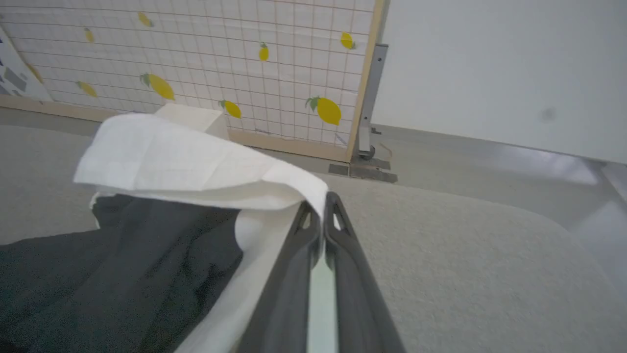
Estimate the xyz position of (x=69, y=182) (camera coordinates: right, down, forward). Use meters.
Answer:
(-0.311, 0.009, 0.298)

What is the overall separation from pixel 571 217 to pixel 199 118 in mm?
1347

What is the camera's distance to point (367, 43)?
634 millimetres

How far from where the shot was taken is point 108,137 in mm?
166

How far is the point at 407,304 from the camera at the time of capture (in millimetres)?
218

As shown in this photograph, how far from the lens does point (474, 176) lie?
3.063 ft

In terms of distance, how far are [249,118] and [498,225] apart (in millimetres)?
784

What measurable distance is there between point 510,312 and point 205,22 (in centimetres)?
87.3

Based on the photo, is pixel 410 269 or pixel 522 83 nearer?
pixel 410 269

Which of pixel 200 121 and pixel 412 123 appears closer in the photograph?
pixel 200 121

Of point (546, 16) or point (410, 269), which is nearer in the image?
point (410, 269)

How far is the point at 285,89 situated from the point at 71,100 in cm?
95.3

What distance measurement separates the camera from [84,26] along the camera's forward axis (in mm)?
741

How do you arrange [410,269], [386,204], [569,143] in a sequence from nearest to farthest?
[410,269]
[386,204]
[569,143]

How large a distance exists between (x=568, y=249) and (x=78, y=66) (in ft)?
4.593

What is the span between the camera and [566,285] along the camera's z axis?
248 mm

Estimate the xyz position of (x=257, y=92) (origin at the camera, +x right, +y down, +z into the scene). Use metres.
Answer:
(-0.181, -0.270, 0.797)

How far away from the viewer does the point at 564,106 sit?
80.8 centimetres

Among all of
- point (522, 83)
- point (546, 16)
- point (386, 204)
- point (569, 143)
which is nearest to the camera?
point (386, 204)

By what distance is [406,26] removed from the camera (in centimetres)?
74.7

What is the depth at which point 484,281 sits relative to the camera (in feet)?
0.795

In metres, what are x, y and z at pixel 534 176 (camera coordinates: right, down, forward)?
(0.893, 0.006, 0.946)

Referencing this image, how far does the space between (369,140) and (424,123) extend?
0.247 metres
